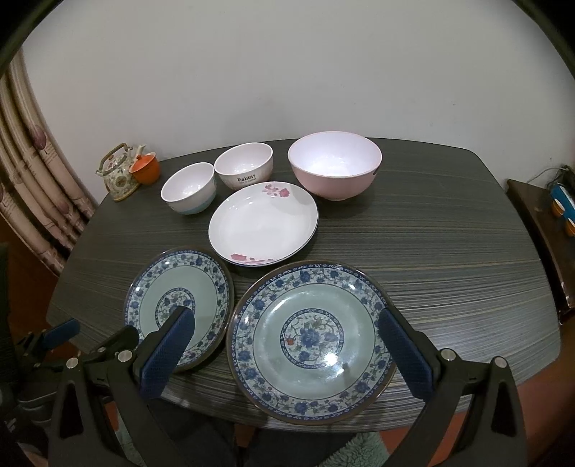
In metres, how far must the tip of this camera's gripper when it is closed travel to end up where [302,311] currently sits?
0.136

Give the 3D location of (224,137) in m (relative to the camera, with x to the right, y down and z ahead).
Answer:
(-0.168, -0.286, 0.524)

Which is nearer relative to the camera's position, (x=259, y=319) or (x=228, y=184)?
(x=259, y=319)

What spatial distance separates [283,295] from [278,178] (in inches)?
9.79

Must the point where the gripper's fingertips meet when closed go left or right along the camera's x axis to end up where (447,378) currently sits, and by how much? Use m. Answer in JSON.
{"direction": "right", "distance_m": 0.053}

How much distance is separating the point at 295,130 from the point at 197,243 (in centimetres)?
35.9

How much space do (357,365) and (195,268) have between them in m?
0.254

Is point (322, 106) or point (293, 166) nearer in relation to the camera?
point (293, 166)

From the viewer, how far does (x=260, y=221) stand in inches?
13.88

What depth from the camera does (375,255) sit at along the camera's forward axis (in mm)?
298

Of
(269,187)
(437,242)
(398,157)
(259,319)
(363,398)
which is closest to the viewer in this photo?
(363,398)

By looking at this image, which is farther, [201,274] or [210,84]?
[210,84]

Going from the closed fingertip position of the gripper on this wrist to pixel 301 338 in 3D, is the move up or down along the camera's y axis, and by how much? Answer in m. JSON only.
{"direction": "down", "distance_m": 0.071}

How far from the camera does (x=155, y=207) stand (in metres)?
0.440

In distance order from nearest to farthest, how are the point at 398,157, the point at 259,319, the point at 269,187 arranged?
the point at 259,319 < the point at 269,187 < the point at 398,157

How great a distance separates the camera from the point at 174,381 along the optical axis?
22.2cm

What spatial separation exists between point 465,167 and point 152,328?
0.716 meters

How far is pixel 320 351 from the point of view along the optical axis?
225mm

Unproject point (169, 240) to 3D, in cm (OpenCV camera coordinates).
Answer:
(-21.9, -0.7, 36.9)

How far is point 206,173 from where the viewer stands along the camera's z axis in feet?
1.300

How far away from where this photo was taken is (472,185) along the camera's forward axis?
1.167 ft

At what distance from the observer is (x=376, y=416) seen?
17.5cm

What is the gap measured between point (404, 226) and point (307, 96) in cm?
35.7

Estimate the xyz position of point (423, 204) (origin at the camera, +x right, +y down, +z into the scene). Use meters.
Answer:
(0.243, -0.072, 0.340)

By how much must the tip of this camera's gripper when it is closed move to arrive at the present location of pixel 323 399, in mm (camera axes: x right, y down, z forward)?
(36, 124, 58)

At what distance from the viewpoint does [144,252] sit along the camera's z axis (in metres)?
0.362

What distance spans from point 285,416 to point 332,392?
0.181 ft
